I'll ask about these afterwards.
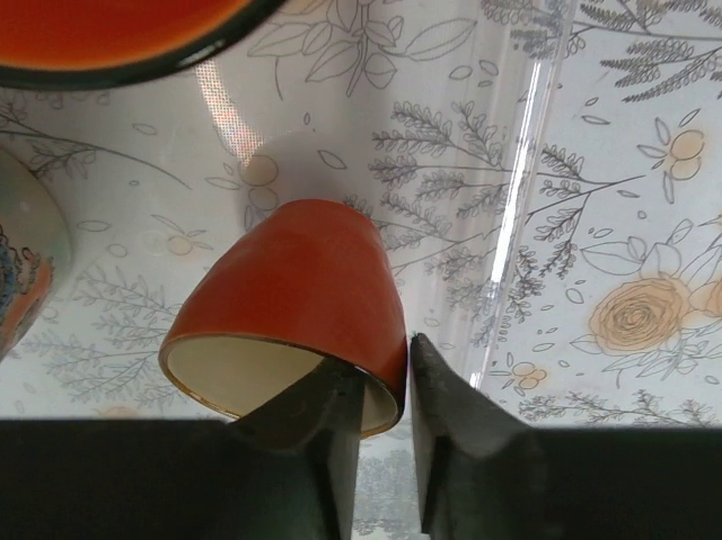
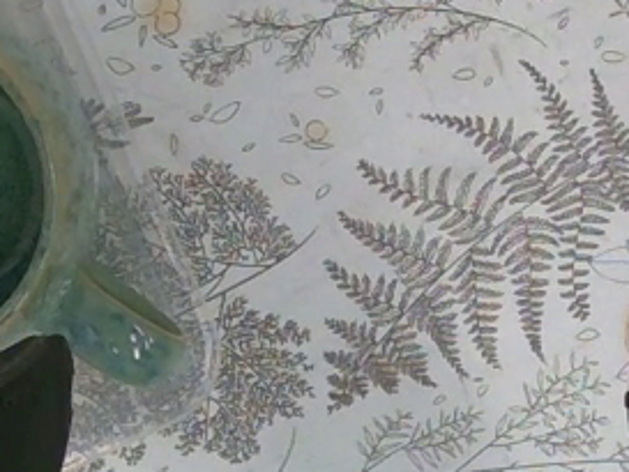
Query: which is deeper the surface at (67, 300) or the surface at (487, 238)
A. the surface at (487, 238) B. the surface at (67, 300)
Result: A.
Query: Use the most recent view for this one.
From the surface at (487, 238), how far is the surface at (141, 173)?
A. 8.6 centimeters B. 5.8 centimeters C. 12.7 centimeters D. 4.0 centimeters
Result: C.
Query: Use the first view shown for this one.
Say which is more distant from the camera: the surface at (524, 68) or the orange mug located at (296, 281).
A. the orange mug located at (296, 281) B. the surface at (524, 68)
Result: B.
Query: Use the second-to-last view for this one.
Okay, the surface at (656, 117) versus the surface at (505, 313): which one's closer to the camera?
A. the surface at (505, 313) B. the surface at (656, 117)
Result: B.
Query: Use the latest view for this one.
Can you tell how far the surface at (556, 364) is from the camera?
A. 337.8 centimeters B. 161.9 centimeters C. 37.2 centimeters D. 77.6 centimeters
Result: C.
